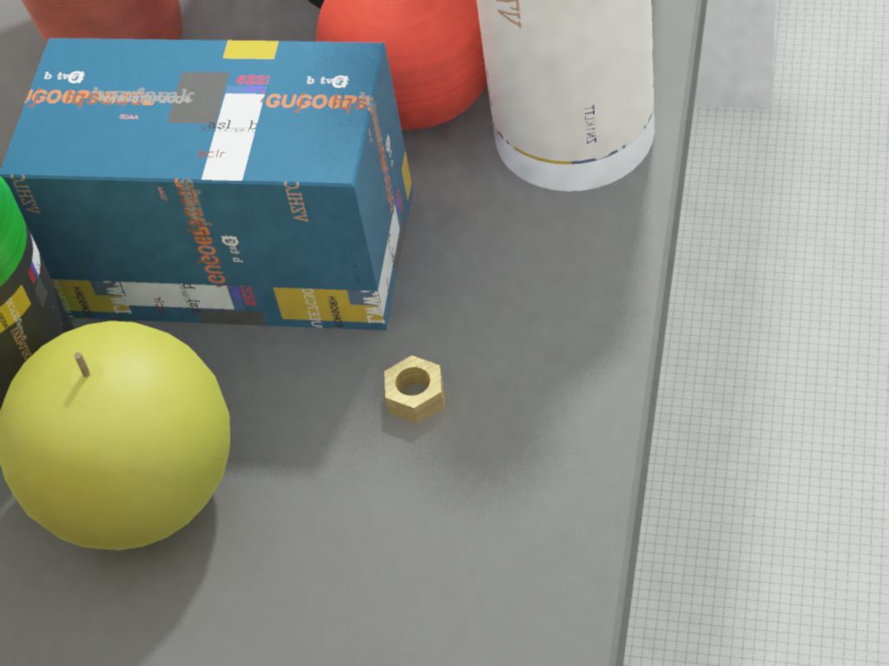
Can you estimate how far the box seen at [215, 180] is from the nut seen at [411, 376] in centimetres? A rough figure will do. Use a full sentence.
=> Taking depth into account, the nut seen at [411, 376] and the box seen at [215, 180] are 10 centimetres apart.
farther from camera: the box seen at [215, 180] than the point at [3, 139]? Yes or no?
=> No.
Can you measure the point at [58, 159] to the point at [152, 423] in centimetres? A rough figure will do. Use a full sentence.
=> A string stretched from the point at [58, 159] to the point at [152, 423] would measure 11 centimetres.
Please identify which of the nut seen at [411, 376] and the point at [872, 427] is nearest the camera. Use a full sentence.
=> Of the two, the nut seen at [411, 376] and the point at [872, 427], the one nearest the camera is the nut seen at [411, 376].
Estimate how far from the lens the point at [103, 244] is. Give it in centimetres. A rough figure will do. Tell me briefly.
=> The point at [103, 244] is at a depth of 63 centimetres.
For this photo, is the point at [296, 308] or the point at [152, 423] closer to the camera? Use a full sentence.
=> Of the two, the point at [296, 308] and the point at [152, 423], the one nearest the camera is the point at [152, 423].
